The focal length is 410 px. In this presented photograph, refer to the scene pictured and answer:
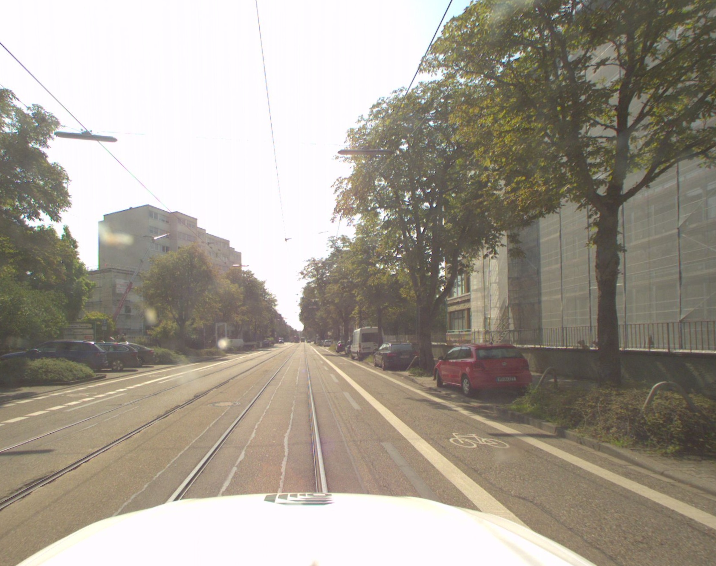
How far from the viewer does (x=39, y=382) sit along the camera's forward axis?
12707 millimetres

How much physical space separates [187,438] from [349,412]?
3439 mm

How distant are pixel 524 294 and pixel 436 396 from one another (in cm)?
2413

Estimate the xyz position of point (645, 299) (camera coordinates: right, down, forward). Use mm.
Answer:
(13588, 982, 22573)

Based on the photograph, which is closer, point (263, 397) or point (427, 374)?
point (263, 397)

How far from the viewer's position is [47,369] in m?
13.1

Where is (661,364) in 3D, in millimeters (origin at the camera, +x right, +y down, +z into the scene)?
(7555, 2149, 11718)

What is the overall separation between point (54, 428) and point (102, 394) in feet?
16.2

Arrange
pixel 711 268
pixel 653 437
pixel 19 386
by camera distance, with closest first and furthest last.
1. pixel 653 437
2. pixel 19 386
3. pixel 711 268

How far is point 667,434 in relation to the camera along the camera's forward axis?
6.05 meters

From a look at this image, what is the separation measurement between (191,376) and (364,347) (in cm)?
1608

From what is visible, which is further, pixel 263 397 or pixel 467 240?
pixel 467 240

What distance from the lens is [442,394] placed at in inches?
477

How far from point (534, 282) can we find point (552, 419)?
29788 mm

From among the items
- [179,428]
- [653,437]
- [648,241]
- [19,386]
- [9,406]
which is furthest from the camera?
[648,241]

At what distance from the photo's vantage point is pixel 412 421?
7597 mm

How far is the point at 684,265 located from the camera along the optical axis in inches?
814

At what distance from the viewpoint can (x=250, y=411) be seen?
8.45 m

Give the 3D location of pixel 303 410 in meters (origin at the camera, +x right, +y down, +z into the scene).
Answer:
(-1.17, 2.68, 8.46)

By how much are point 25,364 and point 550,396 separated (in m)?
16.3

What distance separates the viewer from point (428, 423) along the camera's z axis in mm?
7475

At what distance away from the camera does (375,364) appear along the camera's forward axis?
24599mm

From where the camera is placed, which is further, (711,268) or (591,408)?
(711,268)
